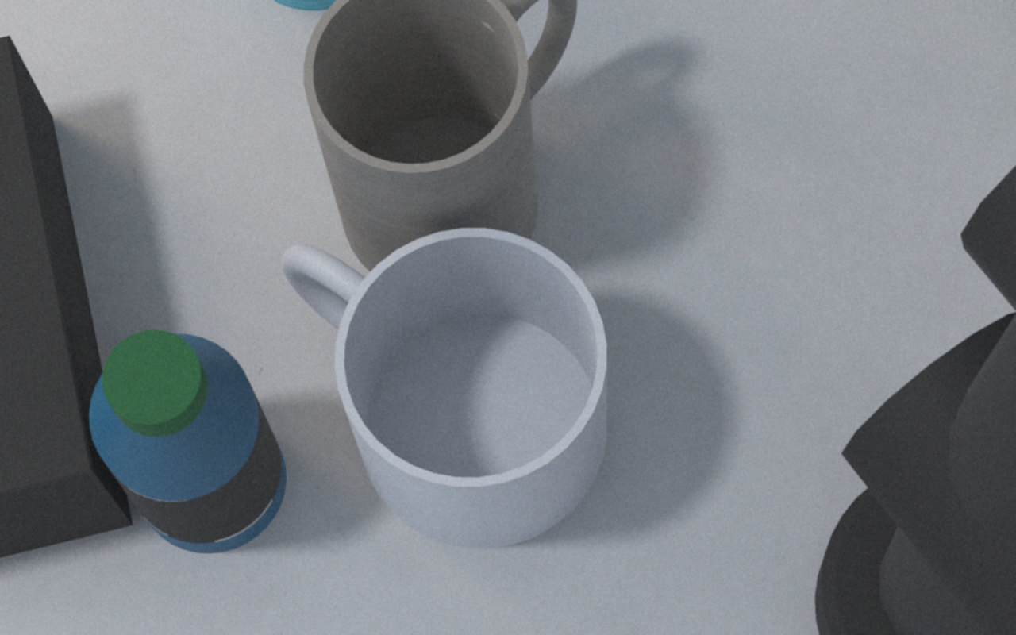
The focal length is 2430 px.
dist the mug located at (467, 380) to the bottle located at (188, 440)?
13.2 cm or so.
the depth at the mug located at (467, 380)?
Approximately 84.7 cm.
Measure the straight-line distance from the surface at (273, 515) to the surface at (488, 152).
Close to 16.0 cm.
